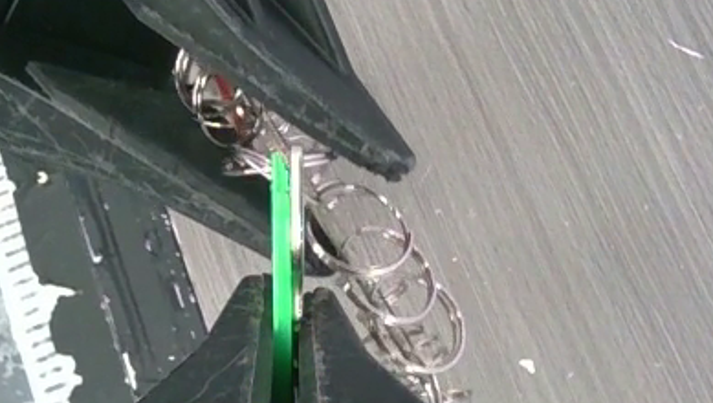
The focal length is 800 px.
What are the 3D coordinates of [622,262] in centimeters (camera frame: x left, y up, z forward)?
(-17.4, -4.1, 53.5)

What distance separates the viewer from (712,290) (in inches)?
20.87

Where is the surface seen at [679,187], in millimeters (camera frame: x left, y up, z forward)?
(-214, 9, 542)

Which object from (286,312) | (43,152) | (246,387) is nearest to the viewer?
(246,387)

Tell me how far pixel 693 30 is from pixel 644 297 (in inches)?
7.42

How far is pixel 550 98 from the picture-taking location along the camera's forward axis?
55.4 cm

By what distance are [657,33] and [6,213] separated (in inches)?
18.63

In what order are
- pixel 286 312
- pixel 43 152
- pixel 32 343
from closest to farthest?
pixel 286 312 → pixel 43 152 → pixel 32 343

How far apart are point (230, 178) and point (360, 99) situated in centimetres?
3.2

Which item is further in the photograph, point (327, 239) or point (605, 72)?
point (605, 72)

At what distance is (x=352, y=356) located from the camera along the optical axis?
10.2 cm

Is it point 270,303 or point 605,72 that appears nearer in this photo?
point 270,303

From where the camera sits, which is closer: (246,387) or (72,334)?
(246,387)

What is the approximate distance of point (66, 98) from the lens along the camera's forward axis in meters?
0.15

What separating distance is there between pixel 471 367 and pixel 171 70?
379mm

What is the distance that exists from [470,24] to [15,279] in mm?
367

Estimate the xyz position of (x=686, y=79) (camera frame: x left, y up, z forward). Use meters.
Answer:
(-0.224, 0.083, 0.554)

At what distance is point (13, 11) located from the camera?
17.2cm

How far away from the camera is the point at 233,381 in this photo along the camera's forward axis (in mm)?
92

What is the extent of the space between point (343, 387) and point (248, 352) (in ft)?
0.06

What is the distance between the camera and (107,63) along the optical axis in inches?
7.19

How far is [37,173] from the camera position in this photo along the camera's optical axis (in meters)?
0.55

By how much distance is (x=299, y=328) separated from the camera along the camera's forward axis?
114 millimetres
